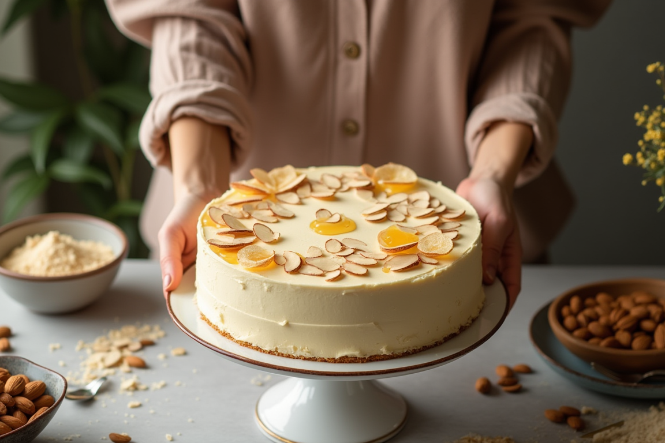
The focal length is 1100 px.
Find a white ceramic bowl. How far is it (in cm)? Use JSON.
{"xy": [54, 286], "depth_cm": 103.8}
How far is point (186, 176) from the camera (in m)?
1.031
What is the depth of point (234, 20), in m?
1.112
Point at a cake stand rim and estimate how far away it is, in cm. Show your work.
Pixel: (352, 372)
Edge pixels: (183, 332), (500, 327)
Apparent size = sqrt((500 - 183)^2 + (332 - 327)^2) = 317 px
Actual size ≈ 24.2 cm
Distance = focal length * actual size / apparent size = 1100 * 24.2 / 317 = 84.0 cm
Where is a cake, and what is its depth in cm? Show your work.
Pixel: (338, 263)
Edge pixels: (198, 261), (479, 263)
Apparent size = sqrt((479 - 198)^2 + (263 - 261)^2) = 281 px
Actual size ≈ 22.3 cm
Distance = focal length * actual size / apparent size = 1100 * 22.3 / 281 = 87.3 cm
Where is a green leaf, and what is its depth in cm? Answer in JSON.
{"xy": [27, 94], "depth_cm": 157.3}
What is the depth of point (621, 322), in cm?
97.7
